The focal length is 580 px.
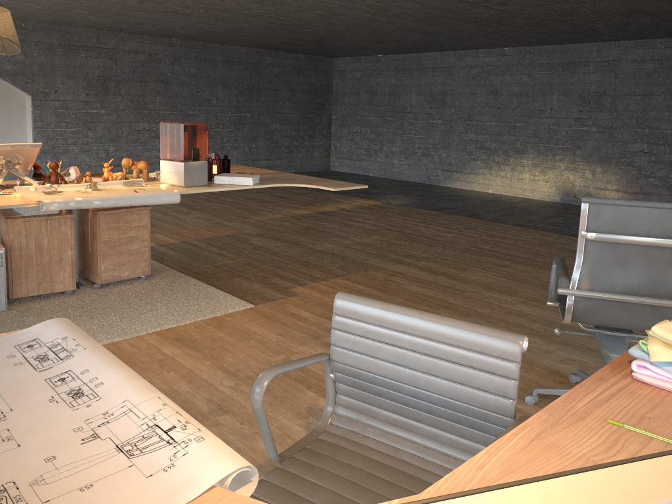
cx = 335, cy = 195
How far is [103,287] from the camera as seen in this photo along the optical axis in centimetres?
416

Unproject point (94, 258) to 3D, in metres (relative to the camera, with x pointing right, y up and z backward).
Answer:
(-1.70, -0.45, -4.09)

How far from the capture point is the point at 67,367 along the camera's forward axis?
4.16 ft

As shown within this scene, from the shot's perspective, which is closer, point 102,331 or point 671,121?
point 102,331

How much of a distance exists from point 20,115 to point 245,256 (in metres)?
6.20

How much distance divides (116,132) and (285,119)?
3752 mm

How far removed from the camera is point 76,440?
101cm

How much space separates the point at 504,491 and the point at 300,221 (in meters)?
6.61

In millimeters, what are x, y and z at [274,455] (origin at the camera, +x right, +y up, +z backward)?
(-144, -610, -1362)

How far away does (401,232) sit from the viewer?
6.45 m

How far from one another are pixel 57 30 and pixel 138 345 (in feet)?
25.3

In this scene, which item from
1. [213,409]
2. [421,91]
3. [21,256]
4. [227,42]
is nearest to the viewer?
[213,409]

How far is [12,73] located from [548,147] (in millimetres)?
8666

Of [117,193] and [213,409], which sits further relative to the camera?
[117,193]

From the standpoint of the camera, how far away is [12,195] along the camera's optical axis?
140 inches

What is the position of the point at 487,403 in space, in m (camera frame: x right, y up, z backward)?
(0.33, -0.45, -1.26)

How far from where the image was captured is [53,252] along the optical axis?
3836mm

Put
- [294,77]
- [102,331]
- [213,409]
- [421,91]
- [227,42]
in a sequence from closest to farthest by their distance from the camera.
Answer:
1. [213,409]
2. [102,331]
3. [227,42]
4. [421,91]
5. [294,77]

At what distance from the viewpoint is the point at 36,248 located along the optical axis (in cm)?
377

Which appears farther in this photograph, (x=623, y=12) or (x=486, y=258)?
(x=623, y=12)

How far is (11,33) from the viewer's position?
139 inches

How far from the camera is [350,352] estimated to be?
4.79 ft

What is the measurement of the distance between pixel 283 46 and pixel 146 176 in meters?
7.36
